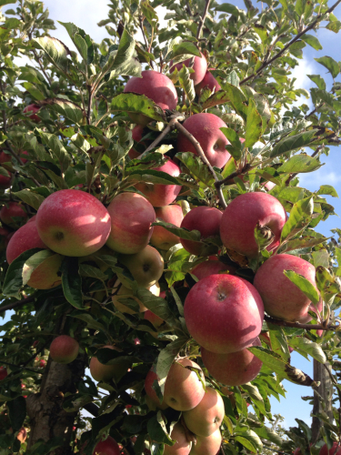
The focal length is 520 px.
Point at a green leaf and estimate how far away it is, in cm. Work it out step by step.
Location: (168, 358)
Edges: (161, 390), (179, 337)
Apparent size = √((179 − 161)² + (390 − 337)²) = 56 px
True size ≈ 6.5 cm
Distance from the camera = focal length × true size ÷ apparent size = 520 × 6.5 ÷ 56 = 60.4 cm
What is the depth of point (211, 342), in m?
0.544
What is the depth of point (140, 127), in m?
0.780
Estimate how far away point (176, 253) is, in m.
0.718
